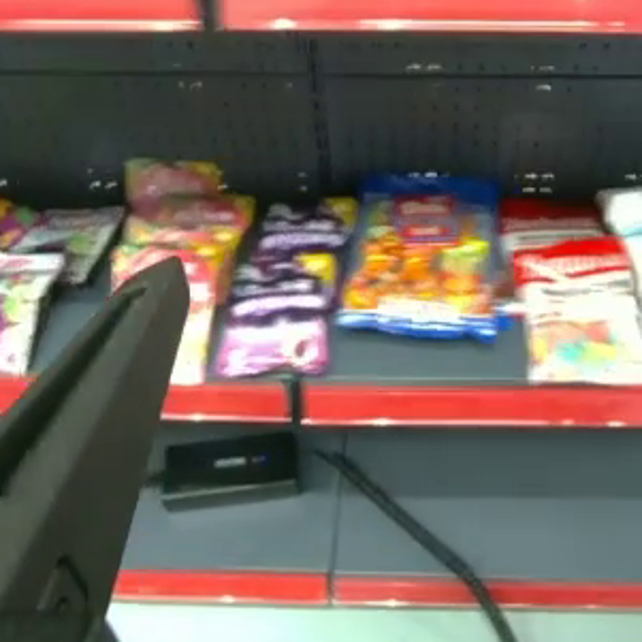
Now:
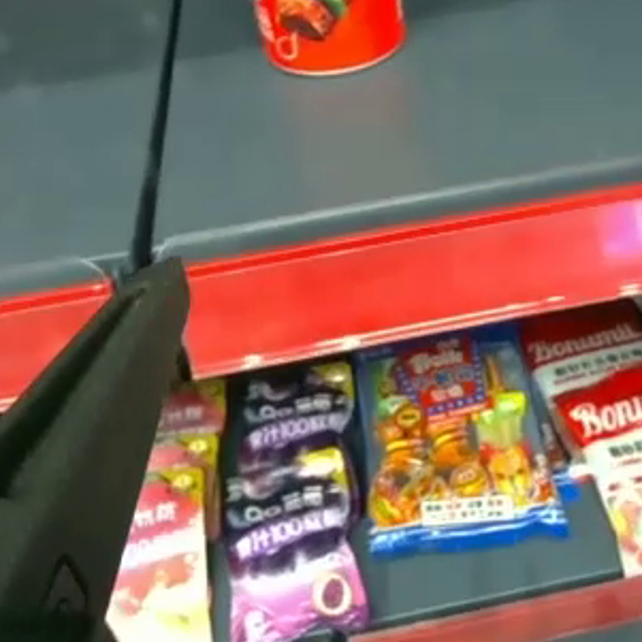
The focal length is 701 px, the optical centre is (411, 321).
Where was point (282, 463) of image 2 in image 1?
[284, 260]
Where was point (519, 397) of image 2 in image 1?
[482, 244]
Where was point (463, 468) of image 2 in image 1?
[423, 281]
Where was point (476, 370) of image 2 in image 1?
[454, 220]
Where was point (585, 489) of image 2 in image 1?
[516, 322]
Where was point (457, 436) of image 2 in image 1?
[424, 260]
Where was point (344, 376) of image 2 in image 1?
[348, 208]
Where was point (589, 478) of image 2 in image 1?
[522, 314]
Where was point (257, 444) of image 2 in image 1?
[268, 245]
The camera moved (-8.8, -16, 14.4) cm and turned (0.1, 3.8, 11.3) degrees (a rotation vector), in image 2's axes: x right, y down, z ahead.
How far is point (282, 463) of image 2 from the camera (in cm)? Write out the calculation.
In image 1: (284, 260)
Lens distortion: small
Without the rotation = (284, 260) rotated by (-0.1, -3.8, -11.3) degrees = (226, 291)
Disparity in y = 291 - 463 = -172 px
Pixels from centre = 291 - 321 = -30 px
Depth = (focal length · move down - pixels from centre · move ahead) / disparity = (701 · (-16) - (-30) · 14.4) / (-172) = (-11216 - (-432)) / (-172) = -10784 / (-172) = 62.7 cm
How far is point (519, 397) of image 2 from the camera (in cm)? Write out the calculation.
In image 1: (482, 244)
Lens distortion: small
Without the rotation = (482, 244) rotated by (-0.1, -3.8, -11.3) degrees = (419, 238)
Disparity in y = 238 - 397 = -159 px
Pixels from centre = 238 - 321 = -83 px
Depth = (focal length · move down - pixels from centre · move ahead) / disparity = (701 · (-16) - (-83) · 14.4) / (-159) = (-11216 - (-1195.2)) / (-159) = -10020.8 / (-159) = 63.0 cm
